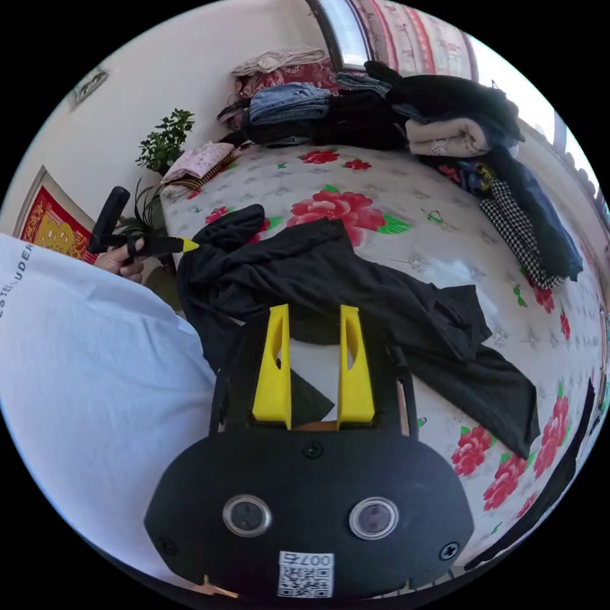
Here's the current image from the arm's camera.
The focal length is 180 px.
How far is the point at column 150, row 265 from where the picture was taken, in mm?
1363 mm
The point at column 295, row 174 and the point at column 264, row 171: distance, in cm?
15.7 cm
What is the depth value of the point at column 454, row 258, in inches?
10.7 in
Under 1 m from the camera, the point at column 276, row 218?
Yes
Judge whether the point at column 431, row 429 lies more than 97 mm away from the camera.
Yes
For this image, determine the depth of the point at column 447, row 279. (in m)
0.259 m
